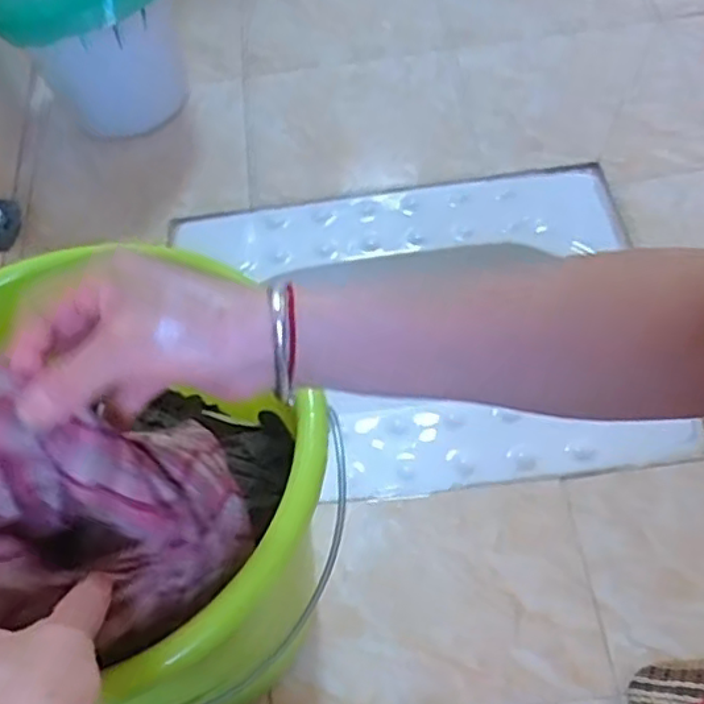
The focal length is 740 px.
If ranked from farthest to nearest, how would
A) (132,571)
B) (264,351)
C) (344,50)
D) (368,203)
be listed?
(344,50) > (368,203) > (132,571) > (264,351)

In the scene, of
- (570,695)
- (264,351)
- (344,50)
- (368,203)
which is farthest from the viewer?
(344,50)

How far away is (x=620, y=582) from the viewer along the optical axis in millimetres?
653

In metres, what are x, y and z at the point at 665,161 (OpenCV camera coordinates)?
(0.396, -0.237, 0.967)

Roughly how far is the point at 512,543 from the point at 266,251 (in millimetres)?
488

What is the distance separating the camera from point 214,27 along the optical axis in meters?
1.143

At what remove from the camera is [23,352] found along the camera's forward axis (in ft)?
1.086

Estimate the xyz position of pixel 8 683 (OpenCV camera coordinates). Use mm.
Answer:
(-126, 122, 257)

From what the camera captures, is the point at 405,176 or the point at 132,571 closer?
the point at 132,571

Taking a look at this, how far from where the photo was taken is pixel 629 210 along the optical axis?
97.1 cm

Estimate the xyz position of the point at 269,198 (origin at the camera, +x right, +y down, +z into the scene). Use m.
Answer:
(-0.109, -0.199, 0.991)

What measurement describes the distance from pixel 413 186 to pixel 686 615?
0.599 metres

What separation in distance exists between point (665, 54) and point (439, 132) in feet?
1.207

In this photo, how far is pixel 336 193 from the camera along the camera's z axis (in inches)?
38.40

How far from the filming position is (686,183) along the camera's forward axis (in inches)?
37.86

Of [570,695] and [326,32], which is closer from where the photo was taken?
[570,695]

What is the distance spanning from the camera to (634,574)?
2.155ft

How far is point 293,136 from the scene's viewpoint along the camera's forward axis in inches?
39.09

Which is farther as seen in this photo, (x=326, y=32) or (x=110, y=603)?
(x=326, y=32)

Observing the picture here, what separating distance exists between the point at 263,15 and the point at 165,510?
3.406 ft

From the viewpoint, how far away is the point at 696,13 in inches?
44.87

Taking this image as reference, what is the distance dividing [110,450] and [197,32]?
37.72 inches

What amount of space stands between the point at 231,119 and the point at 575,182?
19.18 inches
